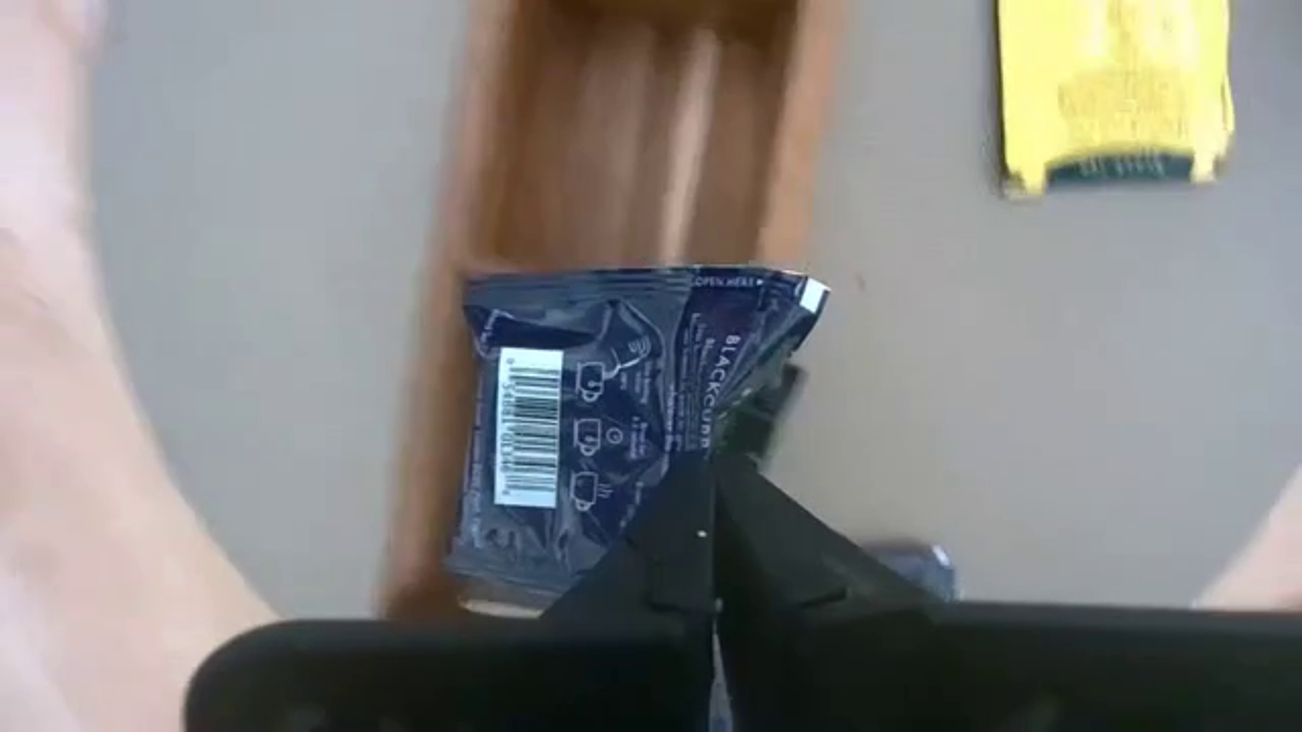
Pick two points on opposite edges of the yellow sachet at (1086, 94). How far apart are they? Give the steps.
Real size ≈ 6.3 cm
Edges: (1004, 98), (1229, 89)
Size in the image = sqrt((1229 - 1004)^2 + (98 - 89)^2) = 225 px
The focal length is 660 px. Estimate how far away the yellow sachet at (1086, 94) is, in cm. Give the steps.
Distance from the camera = focal length * real size / size in the image = 660 * 6.3 / 225 = 18.5 cm
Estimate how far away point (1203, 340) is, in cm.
19.6
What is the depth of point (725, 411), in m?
0.118
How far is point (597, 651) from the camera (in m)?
0.035
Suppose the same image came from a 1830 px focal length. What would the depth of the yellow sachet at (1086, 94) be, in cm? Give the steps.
Distance from the camera = focal length * real size / size in the image = 1830 * 6.3 / 225 = 51.2 cm
